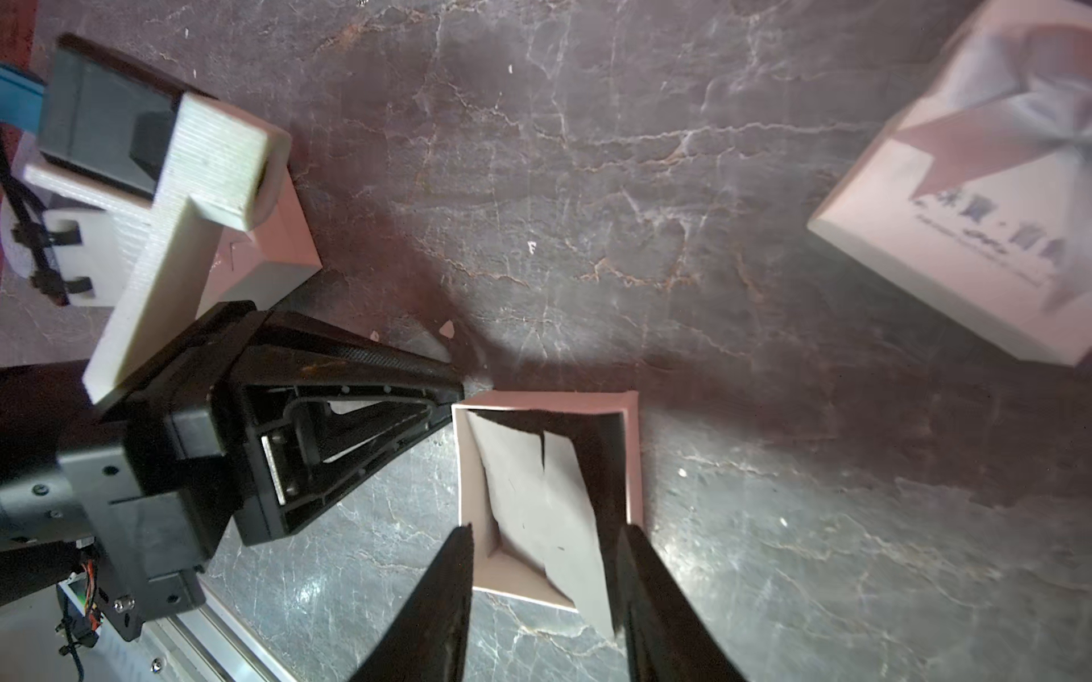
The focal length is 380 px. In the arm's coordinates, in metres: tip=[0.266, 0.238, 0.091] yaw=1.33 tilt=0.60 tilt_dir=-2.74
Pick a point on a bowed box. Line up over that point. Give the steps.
Bowed box: pixel (961, 204)
Where the gripper would land: (584, 493)
Gap right in the picture ≈ 0.105 m
Gap up in the picture ≈ 0.085 m
Picture right, in the arm's axes = (cos(yaw), sin(yaw)) = (cos(1.33), sin(1.33)) = (0.238, 0.971)
Picture up, in the arm's axes = (-sin(yaw), cos(yaw)) = (-0.971, 0.238)
Move = gap right · picture right + gap up · picture up = 0.105 · (0.238, 0.971) + 0.085 · (-0.971, 0.238) = (-0.058, 0.122) m
Goal = tip + move = (0.266, 0.238) + (-0.058, 0.122) = (0.208, 0.360) m
Length of the move = √((-0.058)² + 0.122²) = 0.135 m
Lined up to begin with (within 0.02 m)? 0.135 ≥ 0.02, so no
